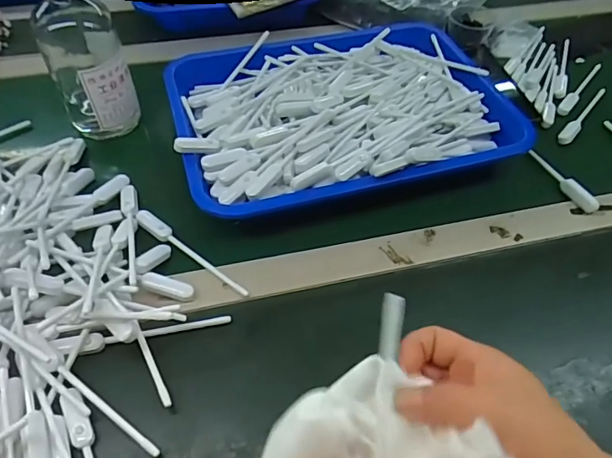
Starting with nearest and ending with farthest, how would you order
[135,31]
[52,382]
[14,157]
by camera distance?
[52,382] < [14,157] < [135,31]

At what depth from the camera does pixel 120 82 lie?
0.500m

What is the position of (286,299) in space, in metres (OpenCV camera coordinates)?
(-0.017, 0.062, 0.410)

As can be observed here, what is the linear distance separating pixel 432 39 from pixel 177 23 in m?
0.352

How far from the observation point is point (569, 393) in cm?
36.7

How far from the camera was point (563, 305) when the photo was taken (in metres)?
0.417

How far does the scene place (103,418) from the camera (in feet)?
1.115

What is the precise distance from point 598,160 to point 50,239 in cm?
58.1

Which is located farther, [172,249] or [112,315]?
[172,249]

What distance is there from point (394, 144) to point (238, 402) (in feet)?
0.926

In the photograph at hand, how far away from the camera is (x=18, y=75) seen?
2.088 feet

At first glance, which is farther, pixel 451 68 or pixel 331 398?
pixel 451 68

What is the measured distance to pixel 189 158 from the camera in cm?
45.9

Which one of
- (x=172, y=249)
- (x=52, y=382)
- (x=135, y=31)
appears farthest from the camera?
(x=135, y=31)

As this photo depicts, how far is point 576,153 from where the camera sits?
0.548 metres

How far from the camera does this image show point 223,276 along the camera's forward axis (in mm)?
420

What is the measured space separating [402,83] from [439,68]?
68 mm

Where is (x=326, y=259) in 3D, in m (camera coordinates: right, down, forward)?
(0.019, 0.028, 0.435)

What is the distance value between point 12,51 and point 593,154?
2.498 ft

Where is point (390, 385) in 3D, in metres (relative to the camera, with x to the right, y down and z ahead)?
(0.048, 0.089, 0.267)

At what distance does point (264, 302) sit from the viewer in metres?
0.408

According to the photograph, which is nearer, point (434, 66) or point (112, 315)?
point (112, 315)

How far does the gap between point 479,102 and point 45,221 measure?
47.8 centimetres
